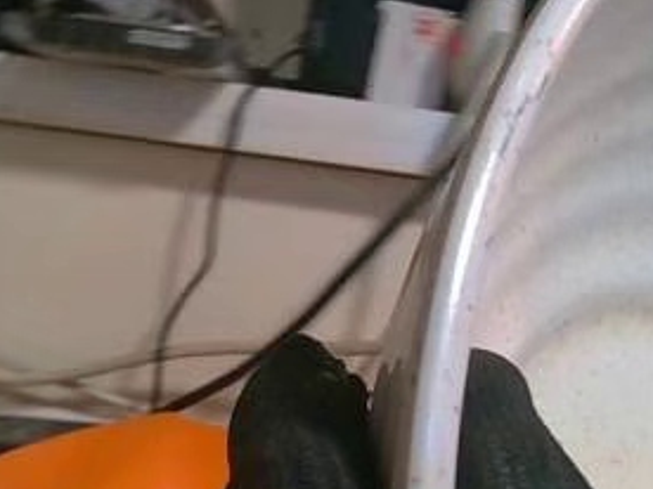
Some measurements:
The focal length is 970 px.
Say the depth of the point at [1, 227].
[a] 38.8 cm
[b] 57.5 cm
[b]
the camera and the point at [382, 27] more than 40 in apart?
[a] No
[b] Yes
[a]
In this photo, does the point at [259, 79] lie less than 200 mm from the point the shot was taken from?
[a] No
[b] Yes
[a]
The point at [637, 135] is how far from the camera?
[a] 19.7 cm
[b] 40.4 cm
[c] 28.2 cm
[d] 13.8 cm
[d]
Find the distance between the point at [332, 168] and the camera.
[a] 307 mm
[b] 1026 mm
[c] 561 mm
[c]
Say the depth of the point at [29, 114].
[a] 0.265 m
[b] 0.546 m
[b]
